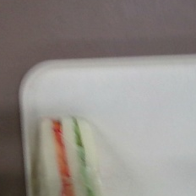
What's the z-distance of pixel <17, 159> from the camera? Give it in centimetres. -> 33.0
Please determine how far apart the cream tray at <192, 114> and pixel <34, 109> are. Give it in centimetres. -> 15.9
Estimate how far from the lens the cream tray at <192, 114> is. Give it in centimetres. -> 33.5
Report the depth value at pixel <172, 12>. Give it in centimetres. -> 32.2
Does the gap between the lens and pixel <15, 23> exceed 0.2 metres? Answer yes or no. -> Yes
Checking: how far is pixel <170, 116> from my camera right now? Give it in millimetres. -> 333
